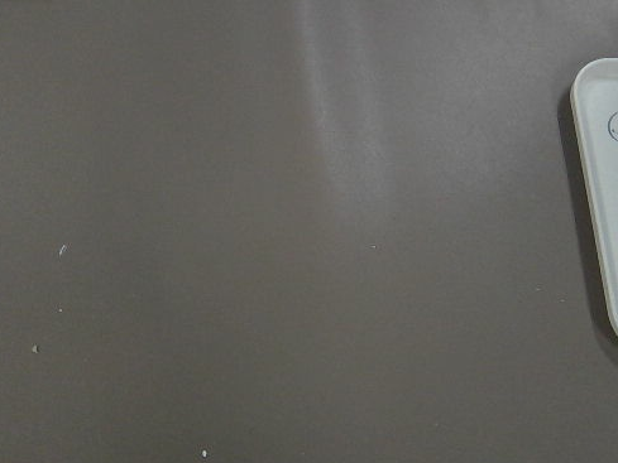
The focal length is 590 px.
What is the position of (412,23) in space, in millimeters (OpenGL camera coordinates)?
(77, 155, -435)

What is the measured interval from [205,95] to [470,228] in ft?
0.66

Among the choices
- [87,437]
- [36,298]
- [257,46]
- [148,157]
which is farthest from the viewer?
[257,46]

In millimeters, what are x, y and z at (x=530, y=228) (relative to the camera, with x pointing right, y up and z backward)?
(148, 2, -388)

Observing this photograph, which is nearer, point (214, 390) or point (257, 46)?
point (214, 390)

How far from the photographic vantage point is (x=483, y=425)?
0.35m

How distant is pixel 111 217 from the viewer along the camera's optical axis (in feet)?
1.22

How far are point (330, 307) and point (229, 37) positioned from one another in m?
0.20

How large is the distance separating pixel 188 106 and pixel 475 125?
0.20 metres

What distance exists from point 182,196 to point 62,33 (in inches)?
5.80

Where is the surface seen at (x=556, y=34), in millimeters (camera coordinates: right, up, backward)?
(188, 150, -440)

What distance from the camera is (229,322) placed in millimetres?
355

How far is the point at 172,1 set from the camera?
1.397 feet

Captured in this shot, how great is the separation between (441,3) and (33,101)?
0.30 m

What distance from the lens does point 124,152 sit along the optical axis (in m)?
0.39

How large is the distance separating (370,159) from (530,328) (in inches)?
5.93

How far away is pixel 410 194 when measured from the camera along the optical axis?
1.280ft

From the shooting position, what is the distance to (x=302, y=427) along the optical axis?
0.34 m

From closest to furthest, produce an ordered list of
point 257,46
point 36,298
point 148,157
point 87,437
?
1. point 87,437
2. point 36,298
3. point 148,157
4. point 257,46

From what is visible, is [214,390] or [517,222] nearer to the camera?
[214,390]

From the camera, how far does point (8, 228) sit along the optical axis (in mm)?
365

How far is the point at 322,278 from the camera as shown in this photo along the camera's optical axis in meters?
0.37

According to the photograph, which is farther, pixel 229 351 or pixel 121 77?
pixel 121 77
